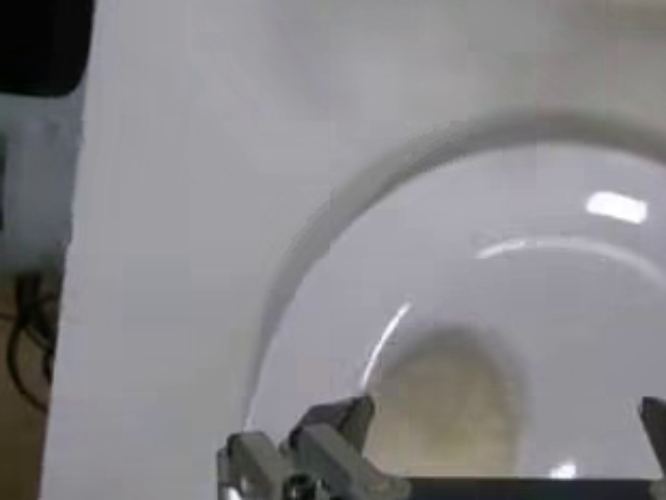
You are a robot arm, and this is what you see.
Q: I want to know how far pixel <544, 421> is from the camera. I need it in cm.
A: Its depth is about 36.1 cm.
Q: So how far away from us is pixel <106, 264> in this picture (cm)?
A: Maybe 39.8 cm.
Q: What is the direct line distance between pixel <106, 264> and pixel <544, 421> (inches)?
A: Estimated: 9.6 in.
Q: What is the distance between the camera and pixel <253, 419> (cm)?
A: Maybe 37.6 cm.
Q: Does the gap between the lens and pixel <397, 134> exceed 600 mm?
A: no
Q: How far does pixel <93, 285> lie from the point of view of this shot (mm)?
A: Depth: 398 mm.
